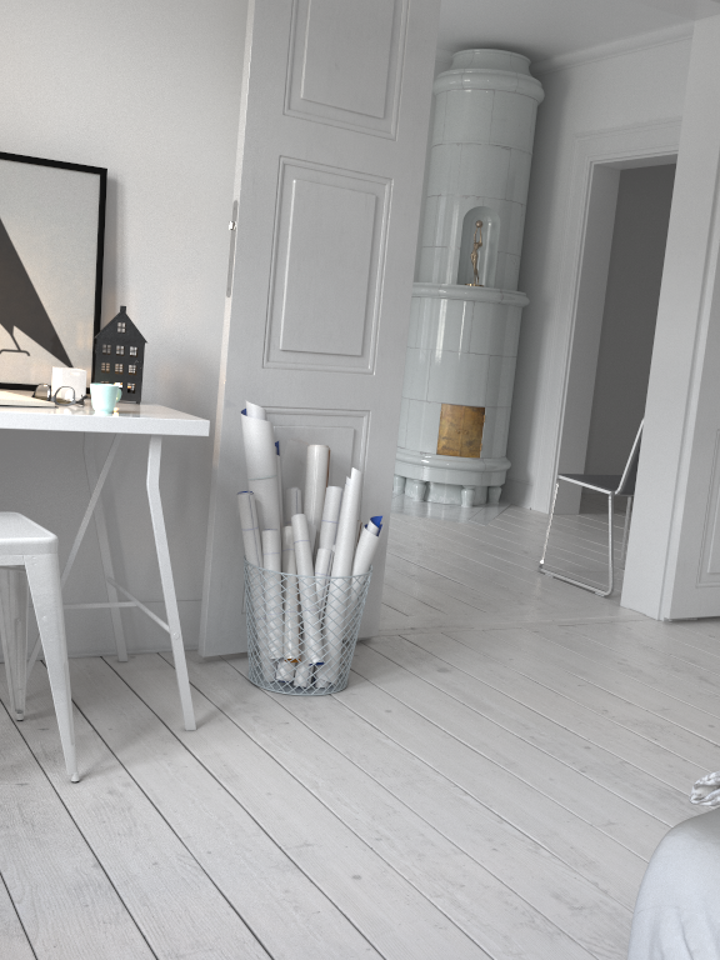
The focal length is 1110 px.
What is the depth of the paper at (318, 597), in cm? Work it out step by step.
Edge pixels: (318, 549), (309, 688)
True size ~ 40.3 cm
Apparent size = sqrt((318 - 309)**2 + (688 - 549)**2) = 139 px
Distance from the camera = focal length * true size / apparent size = 1110 * 40.3 / 139 = 321.8 cm
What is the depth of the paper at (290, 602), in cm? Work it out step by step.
Edge pixels: (290, 525), (291, 679)
True size ~ 44.0 cm
Apparent size = sqrt((291 - 290)**2 + (679 - 525)**2) = 154 px
Distance from the camera = focal length * true size / apparent size = 1110 * 44.0 / 154 = 317.1 cm
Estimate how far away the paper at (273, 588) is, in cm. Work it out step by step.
Edge pixels: (271, 529), (274, 661)
True size ~ 37.3 cm
Apparent size = sqrt((274 - 271)**2 + (661 - 529)**2) = 132 px
Distance from the camera = focal length * true size / apparent size = 1110 * 37.3 / 132 = 313.7 cm
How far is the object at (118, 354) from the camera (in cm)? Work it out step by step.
Edge pixels: (127, 315), (121, 400)
True size ~ 22.2 cm
Apparent size = sqrt((127 - 121)**2 + (400 - 315)**2) = 85 px
Distance from the camera = focal length * true size / apparent size = 1110 * 22.2 / 85 = 289.9 cm
